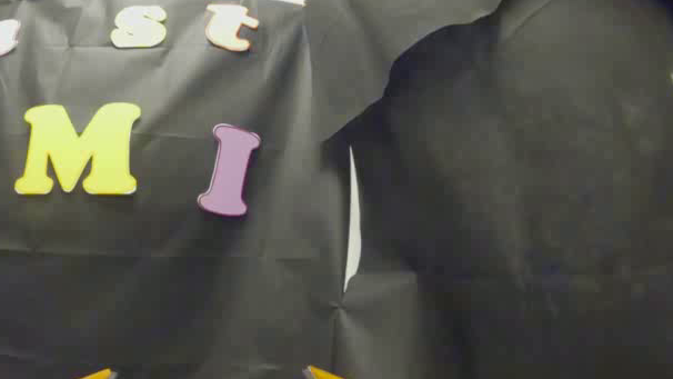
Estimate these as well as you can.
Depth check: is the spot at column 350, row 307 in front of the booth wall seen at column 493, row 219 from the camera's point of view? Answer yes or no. No.
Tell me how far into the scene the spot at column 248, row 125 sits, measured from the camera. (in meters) The camera is separated from the spot at column 248, row 125 by 1.104m.
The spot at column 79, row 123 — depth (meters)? The distance from the camera to the spot at column 79, row 123 is 0.864m.
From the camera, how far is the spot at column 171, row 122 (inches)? Seen from the camera, the spot at column 171, row 122 lies at a depth of 39.6in.
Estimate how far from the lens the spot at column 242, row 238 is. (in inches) From the viewpoint of this photo, the spot at column 242, row 238 is 41.9in away.
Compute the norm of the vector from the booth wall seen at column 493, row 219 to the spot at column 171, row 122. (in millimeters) The distance from the booth wall seen at column 493, row 219 to the spot at column 171, row 122 is 931mm.
